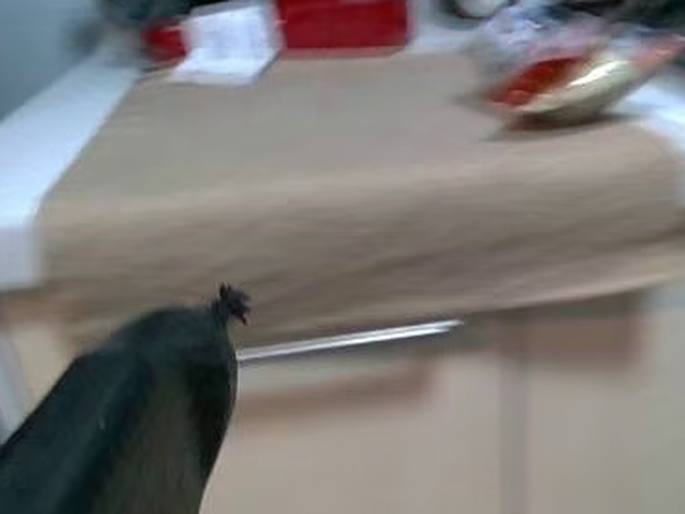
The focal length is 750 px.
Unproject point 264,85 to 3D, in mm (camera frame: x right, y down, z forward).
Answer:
(-58, -129, 572)

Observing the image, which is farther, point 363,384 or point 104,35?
point 104,35

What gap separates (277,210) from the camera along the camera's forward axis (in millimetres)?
383

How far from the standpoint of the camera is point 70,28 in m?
0.885

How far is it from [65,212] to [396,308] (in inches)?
6.93

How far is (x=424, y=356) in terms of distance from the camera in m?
0.448

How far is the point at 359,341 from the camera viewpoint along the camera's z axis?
421mm

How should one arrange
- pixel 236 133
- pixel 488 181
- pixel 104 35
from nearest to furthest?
pixel 488 181 < pixel 236 133 < pixel 104 35

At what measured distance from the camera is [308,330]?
419 mm

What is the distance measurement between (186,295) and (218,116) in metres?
0.163

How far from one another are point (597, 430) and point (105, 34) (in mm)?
669

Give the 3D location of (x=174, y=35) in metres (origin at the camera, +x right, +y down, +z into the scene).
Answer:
(-0.149, -0.197, 0.682)

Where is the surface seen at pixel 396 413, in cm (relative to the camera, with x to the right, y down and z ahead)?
(3.4, 9.7, 46.3)

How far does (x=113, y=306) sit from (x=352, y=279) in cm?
12.5

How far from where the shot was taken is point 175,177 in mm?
405

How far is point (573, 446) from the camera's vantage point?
487 mm

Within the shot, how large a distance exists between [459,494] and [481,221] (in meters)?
0.204

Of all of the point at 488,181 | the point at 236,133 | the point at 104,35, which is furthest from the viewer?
the point at 104,35

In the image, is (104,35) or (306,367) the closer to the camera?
(306,367)

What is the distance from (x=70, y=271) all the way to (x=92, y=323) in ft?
0.101

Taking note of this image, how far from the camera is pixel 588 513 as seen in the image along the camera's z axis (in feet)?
1.682

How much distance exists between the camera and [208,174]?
0.408m
